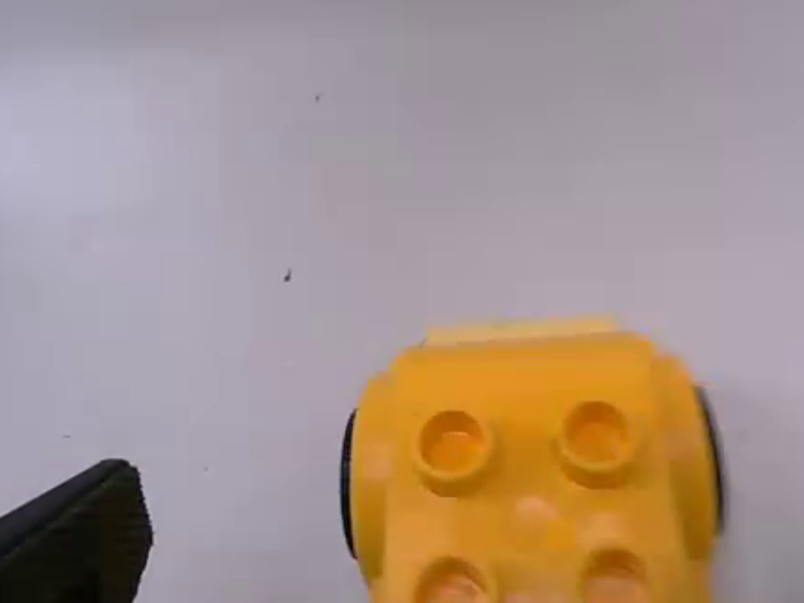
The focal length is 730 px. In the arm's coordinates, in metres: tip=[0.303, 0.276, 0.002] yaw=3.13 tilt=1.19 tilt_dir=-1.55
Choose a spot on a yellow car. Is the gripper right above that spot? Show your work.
Yellow car: at (533, 531)
Spot straight below the gripper: (494, 497)
Offset right in the image ≈ 0.005 m
Offset up in the image ≈ -0.009 m
Image right, in the arm's axes = (cos(yaw), sin(yaw)) = (cos(3.13), sin(3.13)) = (-1.000, 0.012)
Image up, in the arm's axes = (-sin(yaw), cos(yaw)) = (-0.012, -1.000)
Move = offset right · image right + offset up · image up = 0.005 · (-1.000, 0.012) + (-0.009) · (-0.012, -1.000) = (-0.005, 0.009) m
Goal = tip + move = (0.303, 0.276) + (-0.005, 0.009) = (0.298, 0.285) m
Length of the move = √((-0.005)² + 0.009²) = 0.010 m
Lined up (within 0.02 m)? 0.010 < 0.02, so yes
